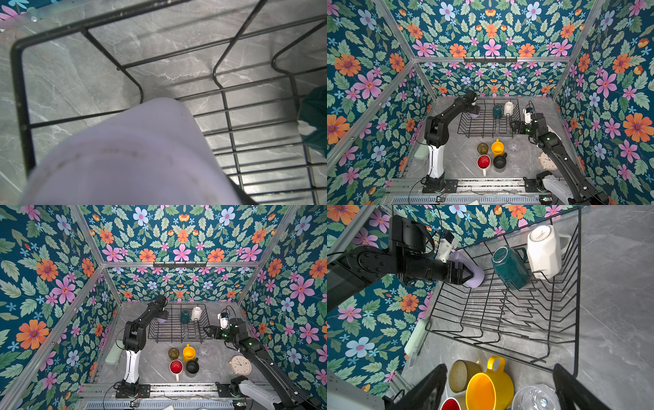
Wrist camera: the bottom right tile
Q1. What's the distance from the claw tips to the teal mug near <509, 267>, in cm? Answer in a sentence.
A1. Measured from the fingertips, the teal mug near <509, 267> is 24.8 cm away.

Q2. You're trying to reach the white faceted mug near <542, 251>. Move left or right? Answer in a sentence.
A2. With respect to the fingers, the white faceted mug near <542, 251> is located on the right.

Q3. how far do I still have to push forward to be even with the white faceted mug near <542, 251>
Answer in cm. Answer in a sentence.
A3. Along the tool axis, the white faceted mug near <542, 251> sits beyond the tool tip by 21.5 cm.

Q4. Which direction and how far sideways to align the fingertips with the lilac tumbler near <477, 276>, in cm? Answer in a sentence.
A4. The arm's lateral step to align the jaws with the lilac tumbler near <477, 276> is 7.6 cm left.

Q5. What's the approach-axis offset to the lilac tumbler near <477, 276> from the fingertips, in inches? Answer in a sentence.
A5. The gripper's remaining advance to be level with the lilac tumbler near <477, 276> is 15.4 in.

